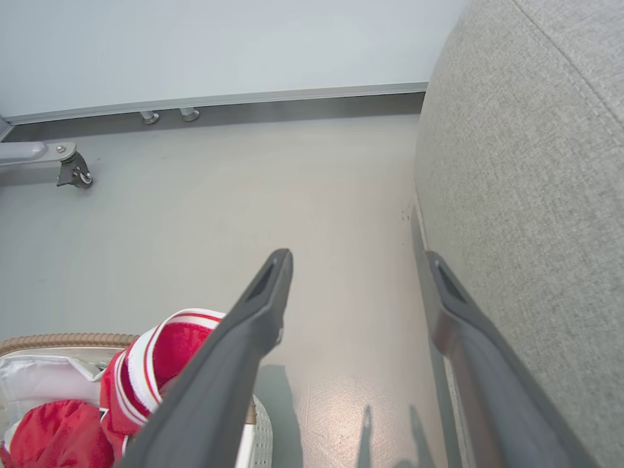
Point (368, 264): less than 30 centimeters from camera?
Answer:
no
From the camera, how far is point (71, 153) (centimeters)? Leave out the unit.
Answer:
65.4
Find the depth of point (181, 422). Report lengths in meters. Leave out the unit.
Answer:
0.059
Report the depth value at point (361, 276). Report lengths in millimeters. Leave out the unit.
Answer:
474
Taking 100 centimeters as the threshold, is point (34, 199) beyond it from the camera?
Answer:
no
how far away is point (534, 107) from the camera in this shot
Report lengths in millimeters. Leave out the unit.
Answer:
164
